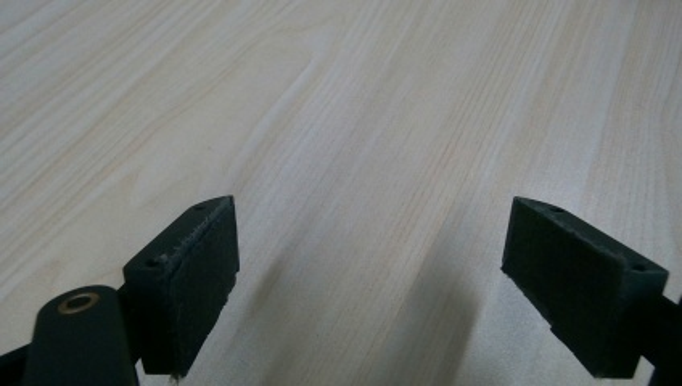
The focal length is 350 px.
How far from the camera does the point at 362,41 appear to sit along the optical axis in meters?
0.162

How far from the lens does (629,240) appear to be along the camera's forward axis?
12.2 cm

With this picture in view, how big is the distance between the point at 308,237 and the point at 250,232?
0.021m

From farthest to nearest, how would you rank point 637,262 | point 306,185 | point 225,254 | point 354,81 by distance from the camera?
point 354,81 > point 306,185 > point 225,254 > point 637,262

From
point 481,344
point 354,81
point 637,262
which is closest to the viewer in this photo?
point 637,262

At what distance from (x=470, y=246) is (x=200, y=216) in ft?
0.291

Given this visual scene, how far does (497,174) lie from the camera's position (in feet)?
0.436

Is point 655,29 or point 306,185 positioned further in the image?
point 655,29

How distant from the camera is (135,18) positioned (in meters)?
0.171

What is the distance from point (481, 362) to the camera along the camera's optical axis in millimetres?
106

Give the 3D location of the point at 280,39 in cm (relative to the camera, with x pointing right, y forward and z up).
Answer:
(-2.8, 16.3, 7.2)

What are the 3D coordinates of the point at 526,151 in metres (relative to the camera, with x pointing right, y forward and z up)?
(0.073, 0.137, 0.016)

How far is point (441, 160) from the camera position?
0.446 ft

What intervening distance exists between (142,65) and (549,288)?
0.582 feet

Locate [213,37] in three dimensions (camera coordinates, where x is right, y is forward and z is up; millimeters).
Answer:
(-61, 164, 73)

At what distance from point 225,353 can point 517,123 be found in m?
0.138

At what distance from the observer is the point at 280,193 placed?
0.427ft

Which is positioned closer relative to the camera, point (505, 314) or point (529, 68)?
point (505, 314)

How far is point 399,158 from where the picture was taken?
0.447 ft

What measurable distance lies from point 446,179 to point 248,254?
0.254 ft

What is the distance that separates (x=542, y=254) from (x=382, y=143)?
74 mm

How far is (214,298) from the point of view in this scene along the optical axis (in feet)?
0.262

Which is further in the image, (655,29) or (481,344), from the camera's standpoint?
(655,29)
